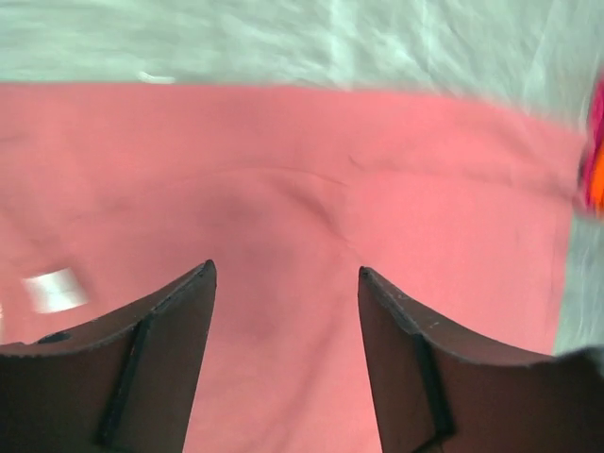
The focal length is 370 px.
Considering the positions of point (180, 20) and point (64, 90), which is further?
point (180, 20)

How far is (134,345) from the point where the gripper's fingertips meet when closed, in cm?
7.7

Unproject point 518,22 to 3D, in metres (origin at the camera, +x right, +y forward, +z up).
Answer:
(0.239, 0.400, 0.227)

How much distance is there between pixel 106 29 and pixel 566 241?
22.53 inches

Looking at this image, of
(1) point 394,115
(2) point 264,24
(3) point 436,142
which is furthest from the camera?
(3) point 436,142

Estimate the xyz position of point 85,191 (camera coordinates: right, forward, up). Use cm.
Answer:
(-13.9, 23.7, 2.4)

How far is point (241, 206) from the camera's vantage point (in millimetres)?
283

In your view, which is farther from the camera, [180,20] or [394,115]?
[394,115]

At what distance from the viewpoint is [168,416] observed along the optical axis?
0.327ft

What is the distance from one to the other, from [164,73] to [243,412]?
27.1cm

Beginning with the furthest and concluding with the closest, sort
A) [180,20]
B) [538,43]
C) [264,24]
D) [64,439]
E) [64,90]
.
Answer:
[538,43] > [264,24] > [180,20] > [64,90] > [64,439]

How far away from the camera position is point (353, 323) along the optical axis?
0.35m

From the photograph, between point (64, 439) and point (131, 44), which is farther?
point (131, 44)

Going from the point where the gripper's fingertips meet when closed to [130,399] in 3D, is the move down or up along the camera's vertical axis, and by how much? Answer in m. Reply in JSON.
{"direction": "down", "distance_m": 0.019}

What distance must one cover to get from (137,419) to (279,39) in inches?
10.88

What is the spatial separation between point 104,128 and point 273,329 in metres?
0.20

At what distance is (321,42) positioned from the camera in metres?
0.30

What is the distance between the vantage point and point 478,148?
38.8cm

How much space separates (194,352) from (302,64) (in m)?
0.25

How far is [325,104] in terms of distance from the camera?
11.98 inches

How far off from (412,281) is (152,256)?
251 mm

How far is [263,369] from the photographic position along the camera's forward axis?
312 millimetres

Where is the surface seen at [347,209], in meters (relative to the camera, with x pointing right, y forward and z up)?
(0.042, 0.327, 0.018)

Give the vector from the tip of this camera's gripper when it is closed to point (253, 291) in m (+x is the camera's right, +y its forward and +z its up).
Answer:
(-0.032, 0.148, -0.032)

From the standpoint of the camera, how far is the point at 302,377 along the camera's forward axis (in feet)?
1.08

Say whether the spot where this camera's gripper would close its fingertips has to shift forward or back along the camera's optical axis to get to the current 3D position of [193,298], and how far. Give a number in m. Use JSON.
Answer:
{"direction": "back", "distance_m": 0.029}

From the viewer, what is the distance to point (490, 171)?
40.5cm
